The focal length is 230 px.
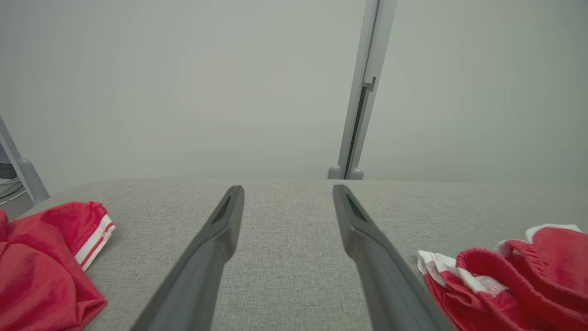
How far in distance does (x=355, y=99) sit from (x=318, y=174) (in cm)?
25.3

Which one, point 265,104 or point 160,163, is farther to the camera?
point 160,163

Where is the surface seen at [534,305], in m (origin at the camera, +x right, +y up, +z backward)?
(0.164, -0.089, -0.143)

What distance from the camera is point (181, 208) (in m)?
0.30

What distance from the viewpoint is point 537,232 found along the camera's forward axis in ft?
0.63

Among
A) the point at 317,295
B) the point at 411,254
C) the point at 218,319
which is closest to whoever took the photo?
the point at 218,319

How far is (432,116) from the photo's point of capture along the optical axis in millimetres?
636

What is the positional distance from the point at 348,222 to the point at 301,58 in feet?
1.87

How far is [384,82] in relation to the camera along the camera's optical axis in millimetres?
586

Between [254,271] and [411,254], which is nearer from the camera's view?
[254,271]

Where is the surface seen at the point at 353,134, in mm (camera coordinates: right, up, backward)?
(179, 122, -676)

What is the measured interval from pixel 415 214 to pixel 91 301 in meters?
0.35

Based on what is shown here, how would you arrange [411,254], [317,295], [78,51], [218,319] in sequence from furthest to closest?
1. [78,51]
2. [411,254]
3. [317,295]
4. [218,319]

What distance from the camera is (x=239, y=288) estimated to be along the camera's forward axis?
0.643ft

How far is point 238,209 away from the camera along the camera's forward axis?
9.3 cm

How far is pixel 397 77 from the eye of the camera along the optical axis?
1.906 feet

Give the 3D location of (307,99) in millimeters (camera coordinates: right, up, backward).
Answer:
(35, 206, -614)

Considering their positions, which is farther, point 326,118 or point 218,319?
point 326,118

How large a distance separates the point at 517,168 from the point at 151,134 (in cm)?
116.7

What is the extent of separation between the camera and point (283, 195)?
13.24 inches

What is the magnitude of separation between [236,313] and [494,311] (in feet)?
0.60

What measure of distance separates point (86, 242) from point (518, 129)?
1.02 m

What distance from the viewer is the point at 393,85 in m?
0.59
